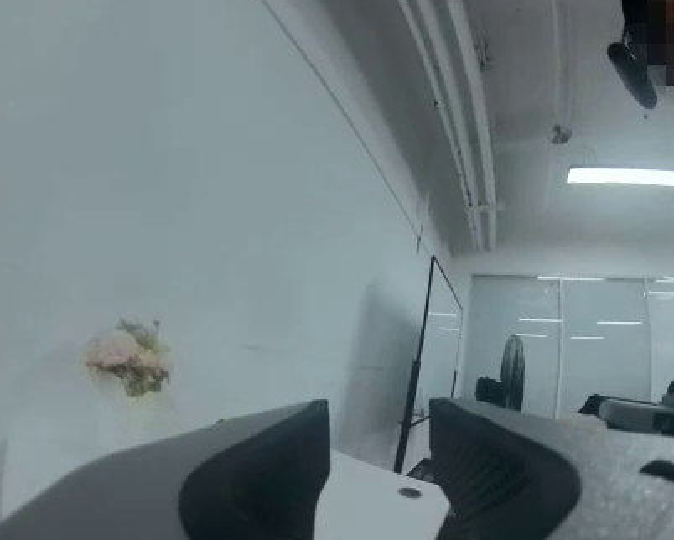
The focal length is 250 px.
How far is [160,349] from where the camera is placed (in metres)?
0.46

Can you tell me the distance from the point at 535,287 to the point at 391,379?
2.40 meters

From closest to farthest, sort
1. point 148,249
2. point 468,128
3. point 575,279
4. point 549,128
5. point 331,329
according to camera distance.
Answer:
point 148,249, point 331,329, point 468,128, point 549,128, point 575,279

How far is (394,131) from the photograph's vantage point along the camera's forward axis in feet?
5.68

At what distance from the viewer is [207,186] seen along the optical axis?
0.66m

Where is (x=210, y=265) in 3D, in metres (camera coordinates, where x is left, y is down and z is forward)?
(0.348, -0.013, 0.674)

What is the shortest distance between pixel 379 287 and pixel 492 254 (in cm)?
250.1

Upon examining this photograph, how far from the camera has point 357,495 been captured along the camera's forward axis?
51.7 centimetres

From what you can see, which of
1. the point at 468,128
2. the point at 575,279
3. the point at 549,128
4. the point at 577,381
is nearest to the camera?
the point at 468,128

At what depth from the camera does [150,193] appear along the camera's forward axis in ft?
1.76

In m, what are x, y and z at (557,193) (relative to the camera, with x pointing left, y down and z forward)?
(-3.017, -1.119, 2.637)

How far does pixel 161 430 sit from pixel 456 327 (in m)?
2.20

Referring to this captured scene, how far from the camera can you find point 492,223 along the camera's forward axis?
2.57 metres

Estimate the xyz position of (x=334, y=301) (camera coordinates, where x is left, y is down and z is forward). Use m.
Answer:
(0.013, 0.139, 1.132)

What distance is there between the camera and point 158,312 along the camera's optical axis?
55.8 cm

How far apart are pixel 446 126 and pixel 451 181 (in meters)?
1.51

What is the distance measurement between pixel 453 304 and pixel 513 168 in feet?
7.15

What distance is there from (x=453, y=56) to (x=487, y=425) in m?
1.88

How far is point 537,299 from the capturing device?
8.287 feet

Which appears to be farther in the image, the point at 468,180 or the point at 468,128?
the point at 468,180

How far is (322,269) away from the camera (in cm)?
106.8

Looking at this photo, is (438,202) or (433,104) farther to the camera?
(438,202)

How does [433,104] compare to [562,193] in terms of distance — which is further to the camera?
[562,193]
